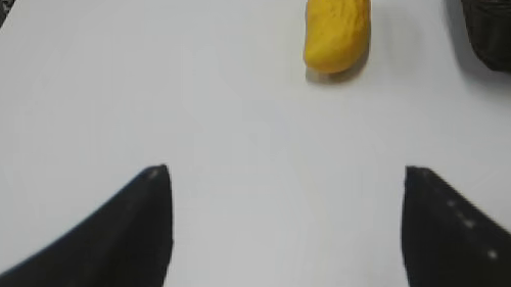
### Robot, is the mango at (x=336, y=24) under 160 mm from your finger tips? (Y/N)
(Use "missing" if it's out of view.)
N.

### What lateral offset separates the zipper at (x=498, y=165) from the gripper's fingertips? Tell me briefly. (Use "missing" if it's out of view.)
missing

